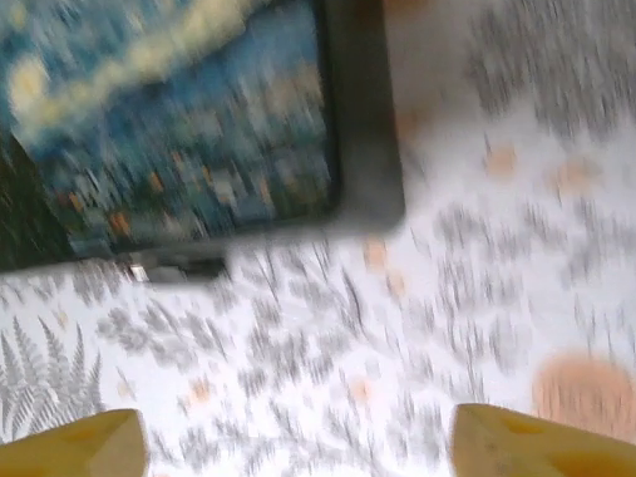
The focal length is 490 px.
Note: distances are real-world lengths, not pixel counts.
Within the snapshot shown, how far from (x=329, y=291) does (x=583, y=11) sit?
0.164m

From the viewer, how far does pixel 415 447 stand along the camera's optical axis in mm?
225

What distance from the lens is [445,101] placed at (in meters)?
0.228

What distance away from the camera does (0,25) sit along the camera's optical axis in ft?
0.791

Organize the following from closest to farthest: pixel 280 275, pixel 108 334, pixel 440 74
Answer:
pixel 440 74 → pixel 280 275 → pixel 108 334

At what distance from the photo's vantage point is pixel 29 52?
229 millimetres

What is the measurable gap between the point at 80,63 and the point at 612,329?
248mm

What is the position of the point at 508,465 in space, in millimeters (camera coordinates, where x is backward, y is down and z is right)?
(-69, 32, 27)

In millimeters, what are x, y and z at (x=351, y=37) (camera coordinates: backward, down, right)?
(-182, -75, 12)

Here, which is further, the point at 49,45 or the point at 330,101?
the point at 49,45

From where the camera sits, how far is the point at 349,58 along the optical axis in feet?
0.578

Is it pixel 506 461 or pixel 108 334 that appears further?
pixel 108 334

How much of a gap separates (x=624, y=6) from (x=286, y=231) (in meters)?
0.164

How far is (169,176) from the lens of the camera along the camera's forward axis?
0.186m

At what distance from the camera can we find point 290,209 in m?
0.163

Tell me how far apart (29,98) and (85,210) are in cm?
7.1

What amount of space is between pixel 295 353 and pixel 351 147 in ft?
0.425

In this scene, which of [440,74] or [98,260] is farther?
[440,74]

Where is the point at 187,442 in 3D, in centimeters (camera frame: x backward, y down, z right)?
(-28.1, 11.9, -7.6)

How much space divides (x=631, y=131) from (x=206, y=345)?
22.9cm

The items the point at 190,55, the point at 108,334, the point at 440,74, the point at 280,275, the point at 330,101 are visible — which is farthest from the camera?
the point at 108,334

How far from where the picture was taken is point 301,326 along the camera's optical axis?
25.4cm

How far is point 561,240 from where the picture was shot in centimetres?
20.5
